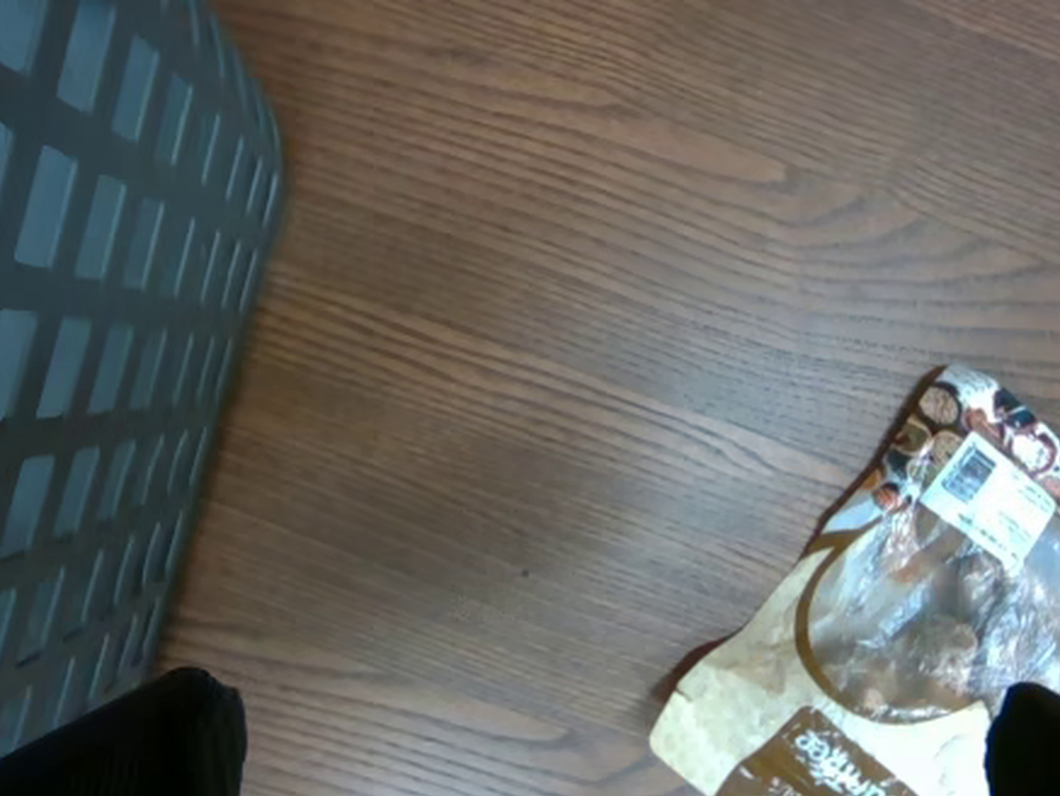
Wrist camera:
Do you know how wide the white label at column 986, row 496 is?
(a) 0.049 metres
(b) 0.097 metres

(a)

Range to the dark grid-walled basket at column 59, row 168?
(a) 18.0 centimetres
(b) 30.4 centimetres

(a)

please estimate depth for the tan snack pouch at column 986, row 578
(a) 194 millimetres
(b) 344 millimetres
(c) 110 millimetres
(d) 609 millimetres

(b)

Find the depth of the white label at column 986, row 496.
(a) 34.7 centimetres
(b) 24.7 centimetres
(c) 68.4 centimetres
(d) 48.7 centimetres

(a)

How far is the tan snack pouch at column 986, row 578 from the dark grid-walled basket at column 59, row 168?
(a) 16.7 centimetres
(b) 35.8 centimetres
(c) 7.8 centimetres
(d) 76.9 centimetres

(b)

